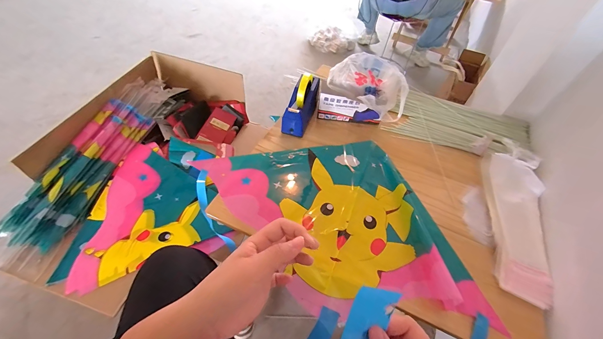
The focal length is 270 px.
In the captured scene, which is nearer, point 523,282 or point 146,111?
point 523,282

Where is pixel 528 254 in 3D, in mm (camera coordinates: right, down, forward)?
(604, 225, 709)

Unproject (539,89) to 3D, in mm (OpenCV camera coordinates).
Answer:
(774, -260, 867)

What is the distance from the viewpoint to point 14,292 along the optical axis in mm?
1009

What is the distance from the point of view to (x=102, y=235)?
85.4 cm

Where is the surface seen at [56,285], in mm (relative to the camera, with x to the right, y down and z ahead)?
(-702, 333, 764)

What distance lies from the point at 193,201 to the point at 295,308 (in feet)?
1.808

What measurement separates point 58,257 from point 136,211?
0.760ft

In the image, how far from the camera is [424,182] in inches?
31.68

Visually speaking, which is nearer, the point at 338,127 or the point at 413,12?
the point at 338,127

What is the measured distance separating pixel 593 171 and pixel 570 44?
404 millimetres

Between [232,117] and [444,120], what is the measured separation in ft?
2.738

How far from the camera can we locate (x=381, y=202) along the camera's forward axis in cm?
72.4

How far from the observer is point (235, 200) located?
0.704 meters

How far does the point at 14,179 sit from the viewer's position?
4.234 feet

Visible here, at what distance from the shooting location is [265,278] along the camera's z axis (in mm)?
275

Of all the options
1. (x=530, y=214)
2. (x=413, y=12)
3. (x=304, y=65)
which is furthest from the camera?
(x=304, y=65)

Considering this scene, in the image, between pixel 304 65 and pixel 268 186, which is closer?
pixel 268 186

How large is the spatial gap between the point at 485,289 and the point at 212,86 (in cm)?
118.2

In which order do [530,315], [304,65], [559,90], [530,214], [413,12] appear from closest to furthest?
1. [530,315]
2. [530,214]
3. [559,90]
4. [413,12]
5. [304,65]

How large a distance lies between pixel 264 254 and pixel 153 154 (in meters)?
0.862

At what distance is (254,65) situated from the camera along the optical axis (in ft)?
6.425

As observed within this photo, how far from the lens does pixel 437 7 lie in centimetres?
166.3
